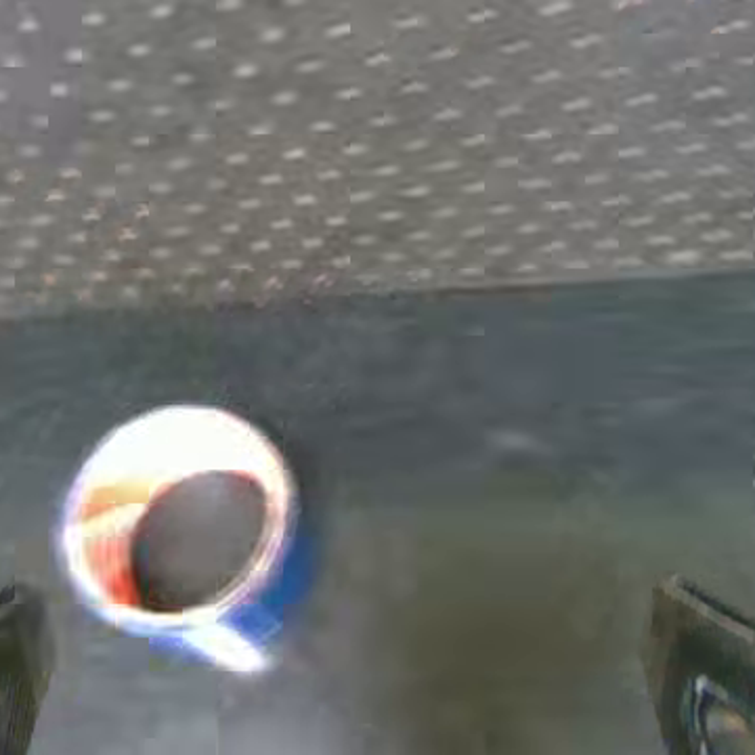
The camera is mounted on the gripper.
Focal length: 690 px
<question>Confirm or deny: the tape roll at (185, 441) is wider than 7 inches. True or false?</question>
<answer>False.</answer>
